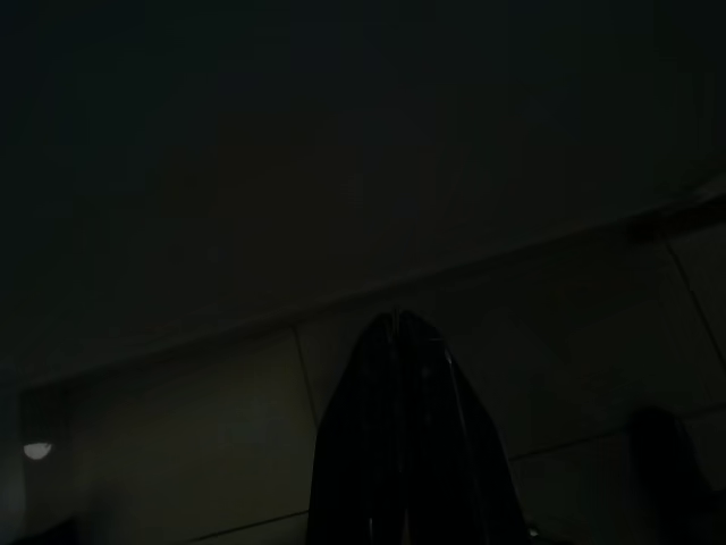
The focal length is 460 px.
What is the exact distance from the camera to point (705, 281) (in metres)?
0.631

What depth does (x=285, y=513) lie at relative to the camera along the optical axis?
0.640 meters

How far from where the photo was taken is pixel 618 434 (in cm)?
60.0

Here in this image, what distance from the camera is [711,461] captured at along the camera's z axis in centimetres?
58.8

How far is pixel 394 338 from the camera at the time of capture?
95 mm
